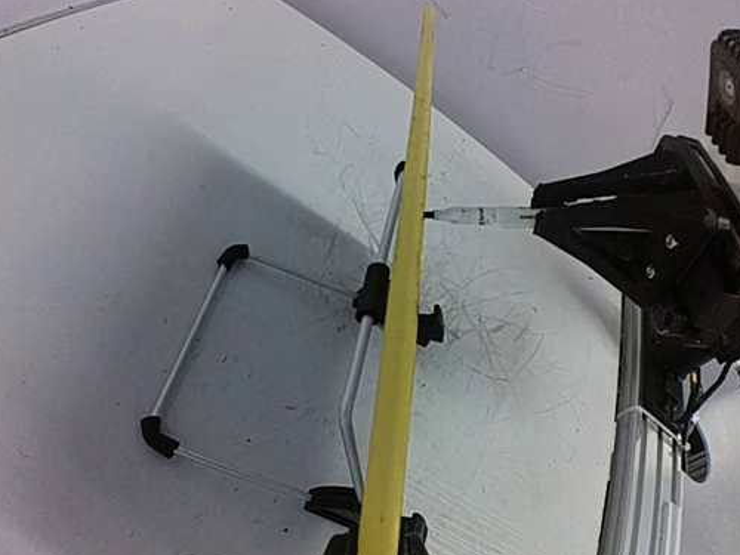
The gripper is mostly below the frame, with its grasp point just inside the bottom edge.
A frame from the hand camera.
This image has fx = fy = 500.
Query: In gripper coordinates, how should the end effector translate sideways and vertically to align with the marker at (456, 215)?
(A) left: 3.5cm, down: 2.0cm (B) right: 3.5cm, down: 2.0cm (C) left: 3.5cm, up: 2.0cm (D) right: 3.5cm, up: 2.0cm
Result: (D) right: 3.5cm, up: 2.0cm
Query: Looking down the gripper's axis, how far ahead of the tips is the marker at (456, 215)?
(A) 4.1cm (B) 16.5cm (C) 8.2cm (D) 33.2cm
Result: (B) 16.5cm
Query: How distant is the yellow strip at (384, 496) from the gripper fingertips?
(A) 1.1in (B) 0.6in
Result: (A) 1.1in
